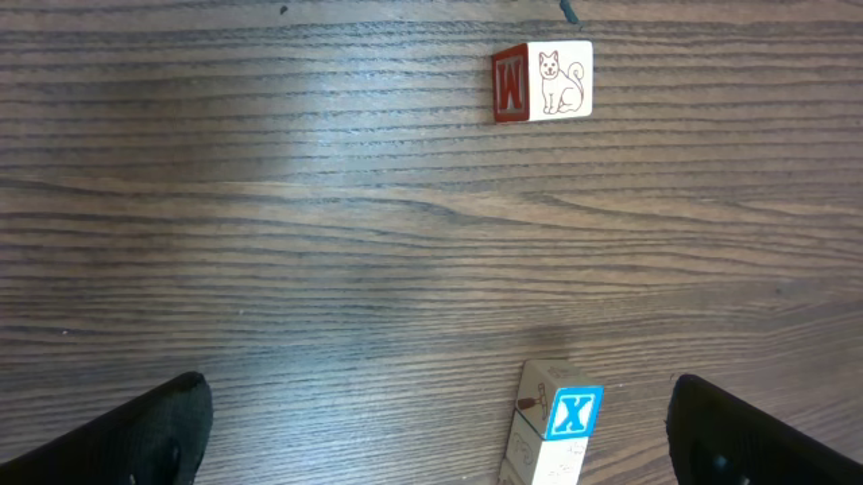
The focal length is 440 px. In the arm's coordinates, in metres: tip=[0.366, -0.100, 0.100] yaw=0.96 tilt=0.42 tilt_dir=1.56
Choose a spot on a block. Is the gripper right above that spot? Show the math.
Block: pixel (541, 69)
Spot straight below the gripper: (348, 267)
Offset right in the image ≈ 0.072 m
Offset up in the image ≈ 0.083 m
Image right, in the arm's axes = (cos(yaw), sin(yaw)) = (cos(0.96), sin(0.96)) = (0.574, 0.819)
Image up, in the arm's axes = (-sin(yaw), cos(yaw)) = (-0.819, 0.574)
Move = offset right × image right + offset up × image up = 0.072 × (0.574, 0.819) + 0.083 × (-0.819, 0.574) = (-0.027, 0.107) m
New position = tip + move = (0.366, -0.100) + (-0.027, 0.107) = (0.339, 0.007) m
Length of the move = √((-0.027)² + 0.107²) = 0.110 m
Lined up (within 0.02 m)? 0.110 ≥ 0.02, so no
